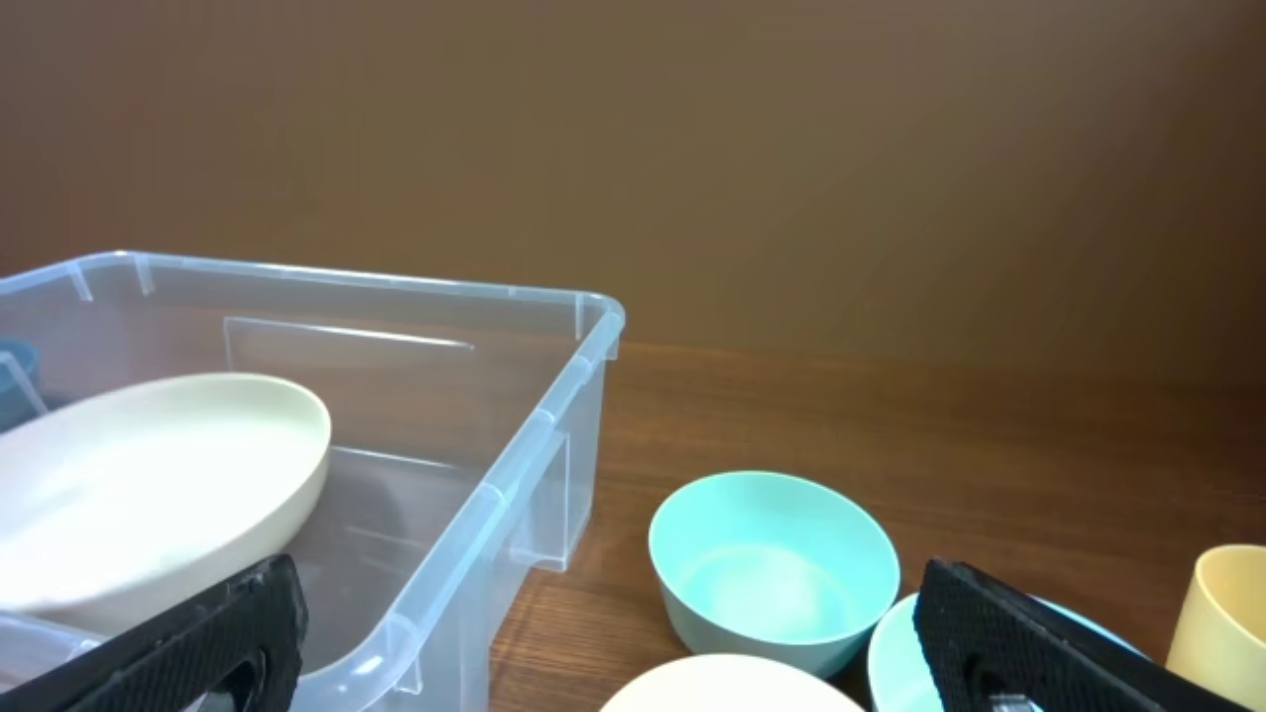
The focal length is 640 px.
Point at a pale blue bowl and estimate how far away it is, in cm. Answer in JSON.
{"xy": [772, 552], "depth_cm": 36.3}
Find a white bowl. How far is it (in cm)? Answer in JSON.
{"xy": [165, 475], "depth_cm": 38.8}
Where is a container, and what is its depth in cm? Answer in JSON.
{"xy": [455, 366], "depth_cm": 40.7}
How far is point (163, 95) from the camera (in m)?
0.61
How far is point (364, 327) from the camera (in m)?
0.41
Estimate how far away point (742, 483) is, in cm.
35.9
